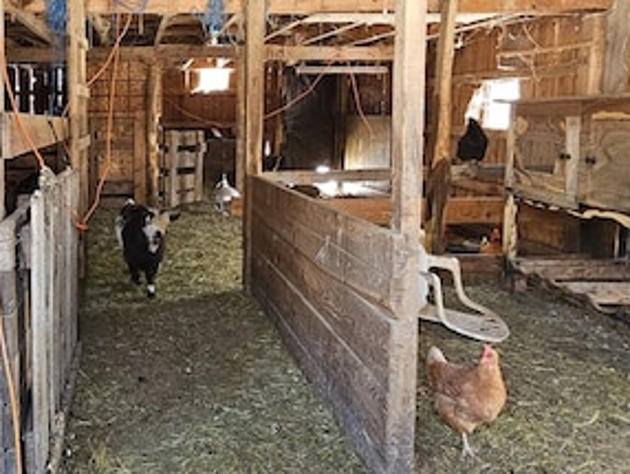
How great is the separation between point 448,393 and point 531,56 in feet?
17.5

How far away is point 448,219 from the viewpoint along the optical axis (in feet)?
22.2

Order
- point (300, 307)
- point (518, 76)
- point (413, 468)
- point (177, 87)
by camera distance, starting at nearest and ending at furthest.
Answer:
point (413, 468) → point (300, 307) → point (518, 76) → point (177, 87)

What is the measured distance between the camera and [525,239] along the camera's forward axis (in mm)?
7282

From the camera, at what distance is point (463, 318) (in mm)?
2994

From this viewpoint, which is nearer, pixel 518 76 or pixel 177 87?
pixel 518 76

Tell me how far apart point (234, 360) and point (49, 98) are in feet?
32.4

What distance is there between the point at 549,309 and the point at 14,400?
4.10m

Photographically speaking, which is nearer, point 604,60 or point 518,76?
point 604,60

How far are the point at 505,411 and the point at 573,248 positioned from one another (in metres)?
3.43

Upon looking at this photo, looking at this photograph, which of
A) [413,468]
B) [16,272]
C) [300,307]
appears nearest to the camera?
[16,272]

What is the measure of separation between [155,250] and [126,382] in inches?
67.1

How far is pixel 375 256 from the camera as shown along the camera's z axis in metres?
2.78

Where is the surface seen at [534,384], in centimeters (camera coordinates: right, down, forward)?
(111, 75, 395)

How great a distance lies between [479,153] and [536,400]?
4904 mm

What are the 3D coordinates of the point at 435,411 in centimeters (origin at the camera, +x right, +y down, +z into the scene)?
(53, 81, 346)

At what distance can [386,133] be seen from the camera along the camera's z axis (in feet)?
42.4

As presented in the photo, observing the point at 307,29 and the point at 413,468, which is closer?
the point at 413,468

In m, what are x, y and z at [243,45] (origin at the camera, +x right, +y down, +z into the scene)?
(-0.59, -1.56, 5.18)

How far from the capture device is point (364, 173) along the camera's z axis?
6506 mm

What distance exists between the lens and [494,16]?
6.73 metres

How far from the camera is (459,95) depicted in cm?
935

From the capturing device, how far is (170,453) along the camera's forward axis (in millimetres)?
2904
